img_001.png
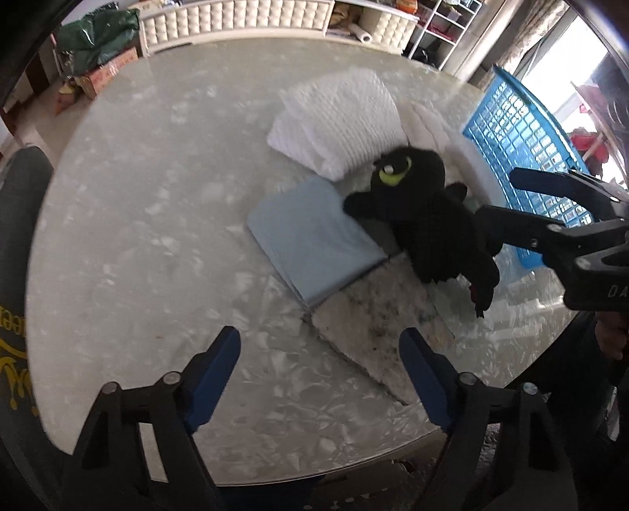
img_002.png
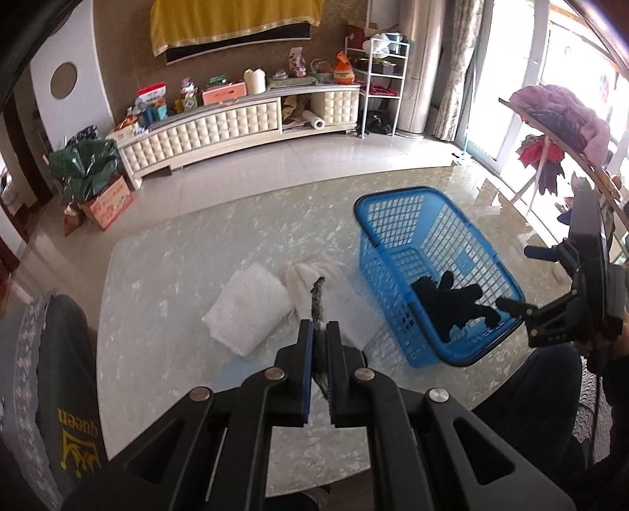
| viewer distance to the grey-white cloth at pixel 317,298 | 14.3 centimeters |
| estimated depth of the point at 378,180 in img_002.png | 58.7 centimeters |
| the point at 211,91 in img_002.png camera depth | 103.6 centimeters |
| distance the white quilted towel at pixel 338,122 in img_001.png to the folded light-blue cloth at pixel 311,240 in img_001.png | 9.8 centimeters |
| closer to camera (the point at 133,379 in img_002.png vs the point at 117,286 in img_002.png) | The point at 133,379 in img_002.png |
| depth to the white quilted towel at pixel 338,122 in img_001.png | 16.9 centimeters |
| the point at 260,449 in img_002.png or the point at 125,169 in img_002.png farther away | The point at 125,169 in img_002.png |
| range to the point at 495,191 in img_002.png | 60.9 centimeters |
